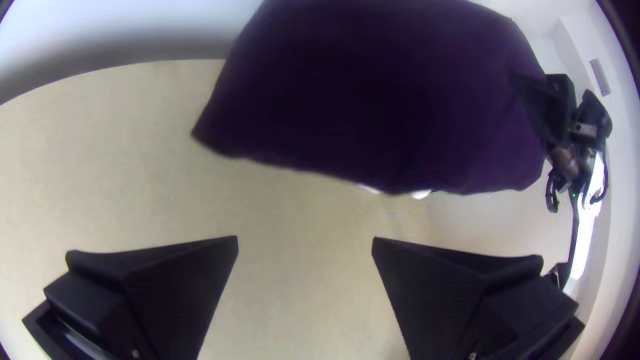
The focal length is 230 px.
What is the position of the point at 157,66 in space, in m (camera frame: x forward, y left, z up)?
(0.225, 0.191, 0.154)

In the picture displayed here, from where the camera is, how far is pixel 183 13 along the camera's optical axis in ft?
1.009

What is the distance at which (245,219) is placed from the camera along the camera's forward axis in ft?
0.868

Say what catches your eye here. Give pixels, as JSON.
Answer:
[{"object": "t-shirt", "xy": [374, 100]}]

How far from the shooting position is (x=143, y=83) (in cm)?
21.1

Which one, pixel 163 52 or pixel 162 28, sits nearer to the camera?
pixel 162 28

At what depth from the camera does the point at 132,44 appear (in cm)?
30.2

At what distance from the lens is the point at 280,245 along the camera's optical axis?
286 mm

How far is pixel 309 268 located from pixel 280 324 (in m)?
0.089

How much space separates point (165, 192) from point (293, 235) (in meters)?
0.171

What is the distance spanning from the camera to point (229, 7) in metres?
0.348

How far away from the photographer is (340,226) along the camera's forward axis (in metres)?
0.366

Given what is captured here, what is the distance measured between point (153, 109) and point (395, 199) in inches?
20.05

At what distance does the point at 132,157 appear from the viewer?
0.630ft

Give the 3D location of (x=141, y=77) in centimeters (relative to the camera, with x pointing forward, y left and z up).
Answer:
(20.9, 20.1, 13.2)

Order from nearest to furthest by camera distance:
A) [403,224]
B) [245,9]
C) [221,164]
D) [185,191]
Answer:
[185,191] → [221,164] → [245,9] → [403,224]

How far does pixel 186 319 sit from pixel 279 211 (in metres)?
0.239

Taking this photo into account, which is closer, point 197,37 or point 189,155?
point 189,155
